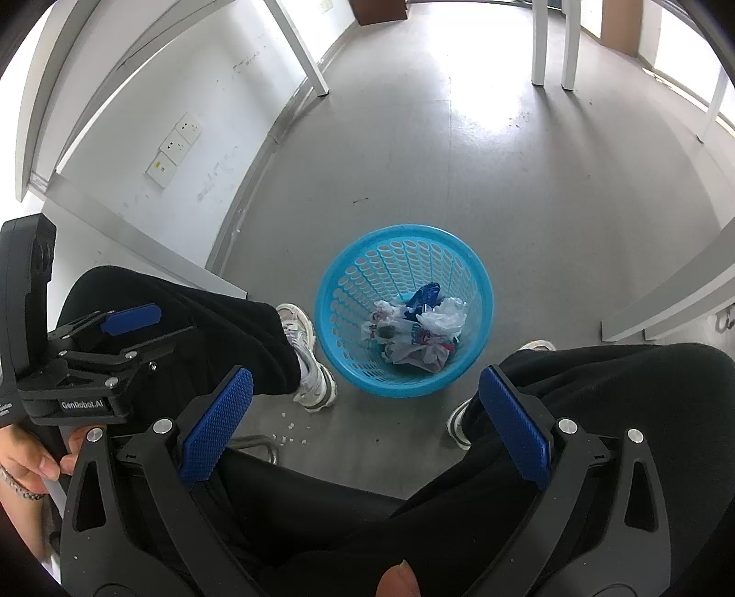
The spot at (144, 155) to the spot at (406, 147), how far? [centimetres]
About 81.7 centimetres apart.
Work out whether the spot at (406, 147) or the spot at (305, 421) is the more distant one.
That would be the spot at (406, 147).
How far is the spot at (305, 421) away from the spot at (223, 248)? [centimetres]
roughly 63.1 centimetres
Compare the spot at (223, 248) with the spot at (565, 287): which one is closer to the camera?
Going with the spot at (565, 287).
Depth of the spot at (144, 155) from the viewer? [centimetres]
I'd say 52.7 centimetres.
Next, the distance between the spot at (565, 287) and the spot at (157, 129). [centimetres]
About 116.9 centimetres, straight-line.
